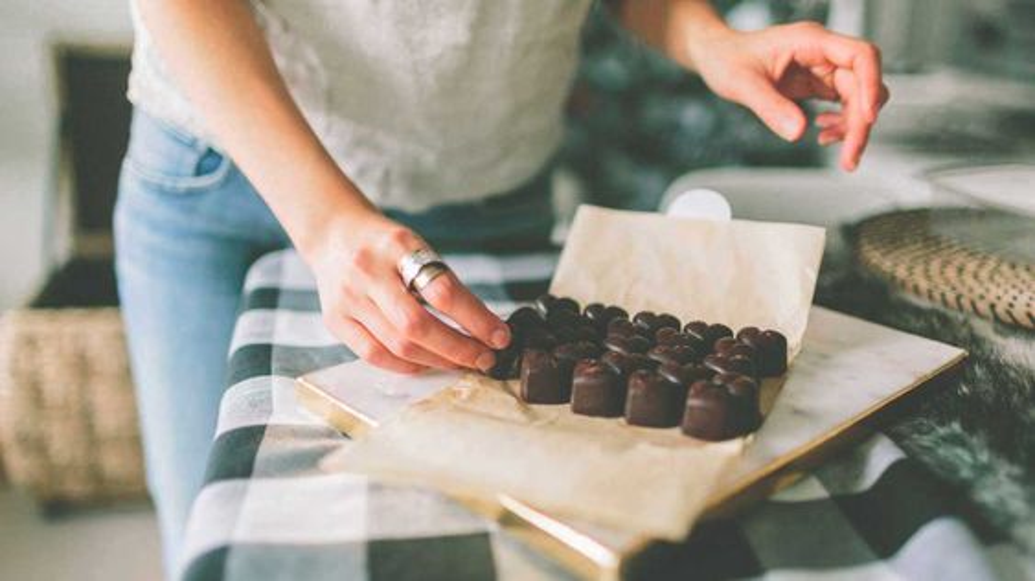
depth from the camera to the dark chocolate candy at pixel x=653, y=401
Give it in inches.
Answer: 26.5 inches.
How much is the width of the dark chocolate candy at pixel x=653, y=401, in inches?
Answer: 1.1 inches.
